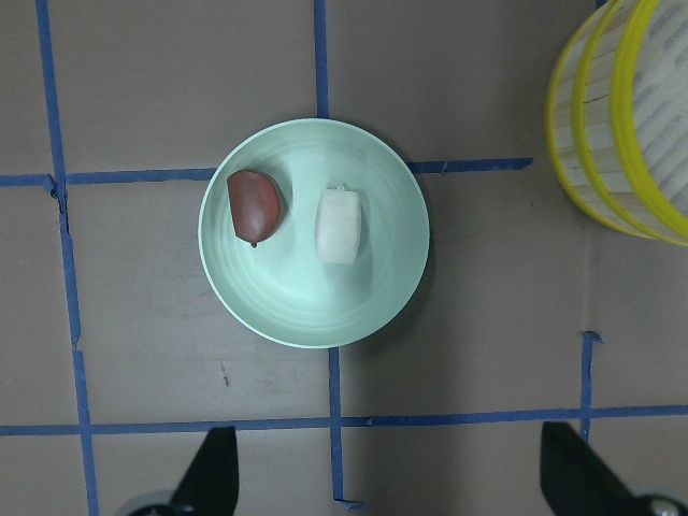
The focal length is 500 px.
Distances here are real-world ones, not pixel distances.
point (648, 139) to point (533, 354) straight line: 214 mm
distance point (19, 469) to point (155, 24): 443 mm
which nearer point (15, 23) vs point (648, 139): point (648, 139)
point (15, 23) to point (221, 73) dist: 184 mm
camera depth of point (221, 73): 439 mm
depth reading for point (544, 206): 455 mm
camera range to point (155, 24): 433 mm
